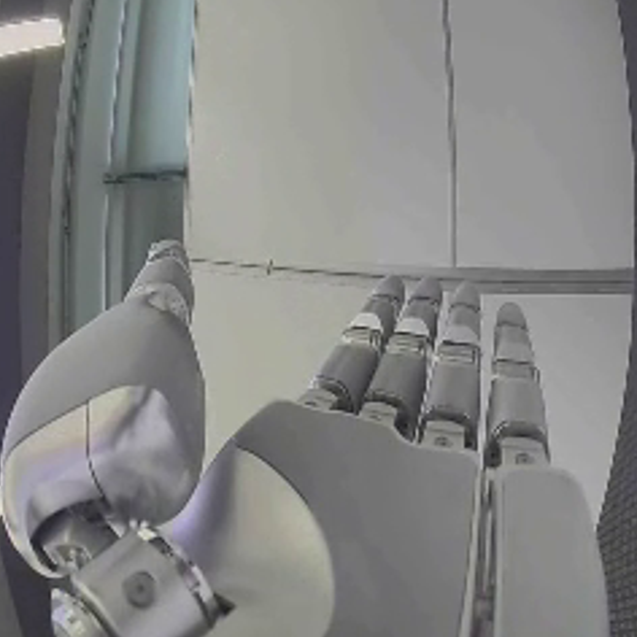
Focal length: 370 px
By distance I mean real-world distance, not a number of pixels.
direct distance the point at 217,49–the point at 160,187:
67 cm
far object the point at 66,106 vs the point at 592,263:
the point at 66,106
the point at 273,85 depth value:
96 cm
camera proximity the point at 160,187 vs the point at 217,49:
the point at 217,49
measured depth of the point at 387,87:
86 cm
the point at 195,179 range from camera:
107 cm
